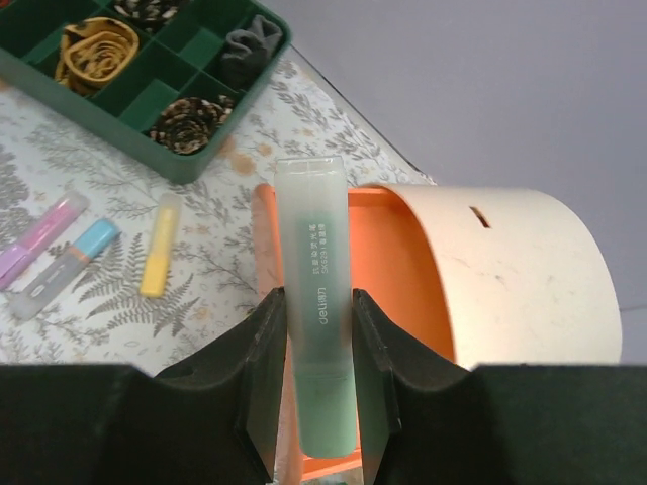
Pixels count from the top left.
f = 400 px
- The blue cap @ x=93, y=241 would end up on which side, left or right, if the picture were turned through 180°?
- Right.
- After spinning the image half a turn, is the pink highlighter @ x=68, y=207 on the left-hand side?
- No.
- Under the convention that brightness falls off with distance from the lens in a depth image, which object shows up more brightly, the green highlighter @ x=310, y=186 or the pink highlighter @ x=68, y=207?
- The green highlighter.
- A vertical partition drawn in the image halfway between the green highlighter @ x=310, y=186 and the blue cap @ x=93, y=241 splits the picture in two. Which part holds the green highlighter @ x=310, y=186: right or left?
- Right.
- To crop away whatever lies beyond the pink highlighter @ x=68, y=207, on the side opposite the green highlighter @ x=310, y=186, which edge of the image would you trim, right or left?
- Left.
